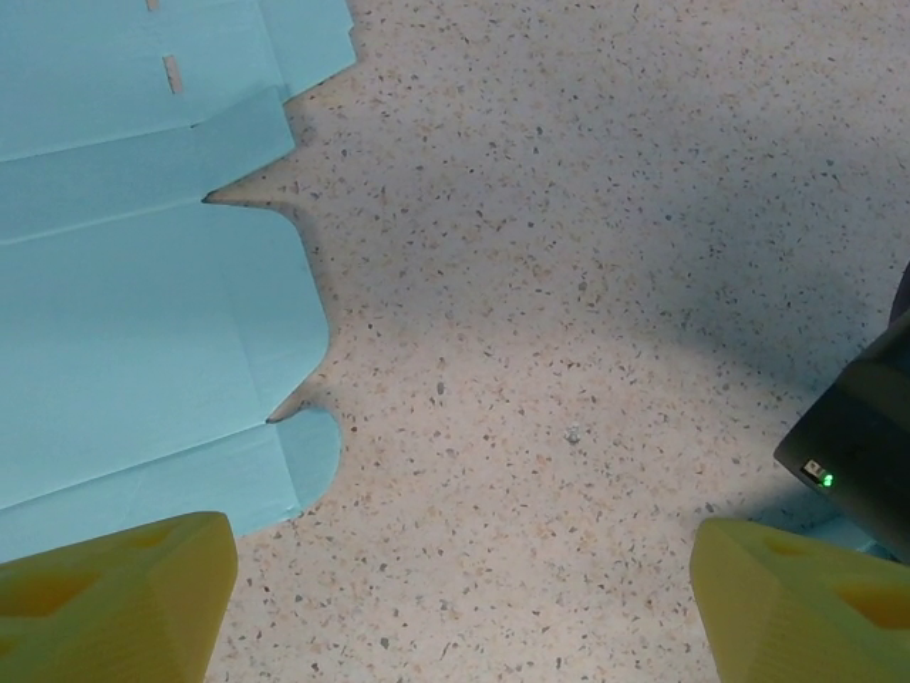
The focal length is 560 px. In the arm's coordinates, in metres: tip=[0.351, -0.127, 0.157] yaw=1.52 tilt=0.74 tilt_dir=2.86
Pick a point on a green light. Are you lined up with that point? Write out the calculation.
Green light: pixel (828, 481)
Going straight down, the gripper lands at: (394, 504)
Offset right in the image ≈ 0.114 m
Offset up in the image ≈ 0.011 m
Image right, in the arm's axes = (cos(yaw), sin(yaw)) = (cos(1.52), sin(1.52)) = (0.051, 0.999)
Image up, in the arm's axes = (-sin(yaw), cos(yaw)) = (-0.999, 0.051)
Move = offset right * image right + offset up * image up = 0.114 * (0.051, 0.999) + 0.011 * (-0.999, 0.051) = (-0.005, 0.114) m
New position = tip + move = (0.351, -0.127) + (-0.005, 0.114) = (0.346, -0.013) m
Length of the move = sqrt((-0.005)^2 + 0.114^2) = 0.114 m
Lined up (within 0.02 m)? 0.114 >= 0.02, so no
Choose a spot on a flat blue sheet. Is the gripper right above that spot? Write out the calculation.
Flat blue sheet: pixel (142, 285)
Going straight down, the gripper lands at: (394, 504)
Offset right in the image ≈ -0.109 m
Offset up in the image ≈ 0.089 m
Image right, in the arm's axes = (cos(yaw), sin(yaw)) = (cos(1.52), sin(1.52)) = (0.051, 0.999)
Image up, in the arm's axes = (-sin(yaw), cos(yaw)) = (-0.999, 0.051)
Move = offset right * image right + offset up * image up = -0.109 * (0.051, 0.999) + 0.089 * (-0.999, 0.051) = (-0.094, -0.104) m
New position = tip + move = (0.351, -0.127) + (-0.094, -0.104) = (0.257, -0.231) m
Length of the move = sqrt((-0.094)^2 + (-0.104)^2) = 0.140 m
Lined up (within 0.02 m)? 0.140 >= 0.02, so no
